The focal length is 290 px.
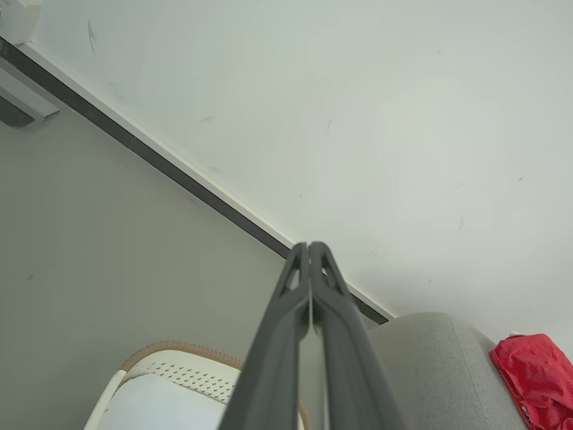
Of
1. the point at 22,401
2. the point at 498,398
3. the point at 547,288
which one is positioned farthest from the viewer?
the point at 547,288

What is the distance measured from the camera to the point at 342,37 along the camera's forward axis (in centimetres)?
54.4

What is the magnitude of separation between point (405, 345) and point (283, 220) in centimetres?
42.5

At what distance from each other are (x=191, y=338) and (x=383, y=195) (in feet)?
1.75

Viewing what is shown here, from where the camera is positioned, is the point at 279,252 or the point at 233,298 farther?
the point at 279,252

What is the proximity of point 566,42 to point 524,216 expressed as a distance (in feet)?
1.27

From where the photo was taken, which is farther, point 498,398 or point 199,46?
point 199,46

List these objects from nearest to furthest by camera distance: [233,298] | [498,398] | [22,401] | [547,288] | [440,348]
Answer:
[22,401] → [498,398] → [440,348] → [233,298] → [547,288]

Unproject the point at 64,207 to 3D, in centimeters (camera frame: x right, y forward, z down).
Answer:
(-40.5, 54.4, -1.3)

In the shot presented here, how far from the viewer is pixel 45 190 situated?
541 millimetres

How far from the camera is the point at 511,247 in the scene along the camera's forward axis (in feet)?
2.46

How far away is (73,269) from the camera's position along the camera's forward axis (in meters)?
0.49

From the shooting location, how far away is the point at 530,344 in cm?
51.1

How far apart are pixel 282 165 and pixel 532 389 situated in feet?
2.19

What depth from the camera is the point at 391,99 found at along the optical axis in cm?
59.1

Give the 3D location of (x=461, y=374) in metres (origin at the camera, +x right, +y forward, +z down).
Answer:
(0.322, 0.499, 0.294)

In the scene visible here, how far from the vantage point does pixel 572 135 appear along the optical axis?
573 millimetres

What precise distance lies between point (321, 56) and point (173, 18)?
0.945 feet

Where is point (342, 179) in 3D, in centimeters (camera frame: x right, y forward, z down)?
(13.6, 70.8, -8.6)

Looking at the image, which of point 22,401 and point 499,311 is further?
point 499,311

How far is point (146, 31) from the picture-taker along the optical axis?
584mm

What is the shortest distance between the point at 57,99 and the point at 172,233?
394 millimetres

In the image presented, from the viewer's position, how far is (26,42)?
23.91 inches
